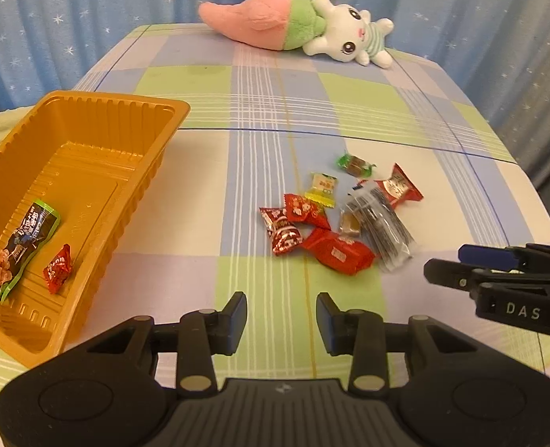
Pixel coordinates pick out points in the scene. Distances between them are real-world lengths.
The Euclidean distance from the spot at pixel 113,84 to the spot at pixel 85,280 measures 37.5 centimeters.
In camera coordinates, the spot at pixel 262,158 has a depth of 33.0 centimeters.
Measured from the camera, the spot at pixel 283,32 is 43.4 centimeters away.
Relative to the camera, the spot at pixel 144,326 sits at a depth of 8.6 centimeters.
